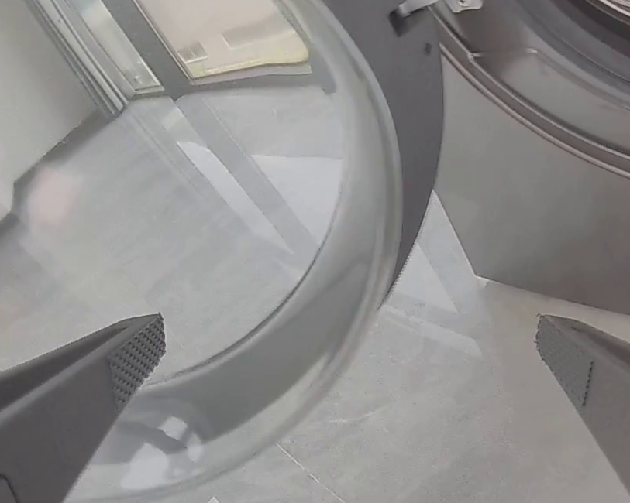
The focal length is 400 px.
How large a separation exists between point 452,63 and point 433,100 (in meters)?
0.050

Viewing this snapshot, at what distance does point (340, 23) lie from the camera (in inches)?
7.60

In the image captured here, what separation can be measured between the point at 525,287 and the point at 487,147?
0.819ft

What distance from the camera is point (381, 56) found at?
8.38 inches

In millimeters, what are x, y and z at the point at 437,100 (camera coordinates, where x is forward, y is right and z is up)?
(249, 83, 98)

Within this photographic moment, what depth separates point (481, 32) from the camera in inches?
8.98

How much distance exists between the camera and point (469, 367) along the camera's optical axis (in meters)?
0.499

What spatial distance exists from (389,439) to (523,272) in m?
0.259

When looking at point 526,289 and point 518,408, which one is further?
point 526,289

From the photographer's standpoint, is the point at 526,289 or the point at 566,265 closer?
the point at 566,265

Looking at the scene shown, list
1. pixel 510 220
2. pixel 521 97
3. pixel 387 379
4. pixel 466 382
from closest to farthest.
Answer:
pixel 521 97 < pixel 510 220 < pixel 466 382 < pixel 387 379

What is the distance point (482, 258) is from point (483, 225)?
83 mm

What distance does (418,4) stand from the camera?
208mm

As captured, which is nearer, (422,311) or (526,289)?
(526,289)

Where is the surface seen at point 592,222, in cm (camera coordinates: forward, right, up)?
(31.8, 24.5, 1.2)

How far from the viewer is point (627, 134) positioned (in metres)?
0.226

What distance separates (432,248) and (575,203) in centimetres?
33.4

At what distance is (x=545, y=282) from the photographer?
452 mm

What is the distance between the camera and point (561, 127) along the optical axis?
25.6 cm

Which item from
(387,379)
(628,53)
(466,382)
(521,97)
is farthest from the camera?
(387,379)

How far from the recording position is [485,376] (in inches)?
18.92

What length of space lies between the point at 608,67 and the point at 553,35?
43 mm

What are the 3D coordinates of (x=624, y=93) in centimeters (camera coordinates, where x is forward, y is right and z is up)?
(20.2, 20.0, 8.8)
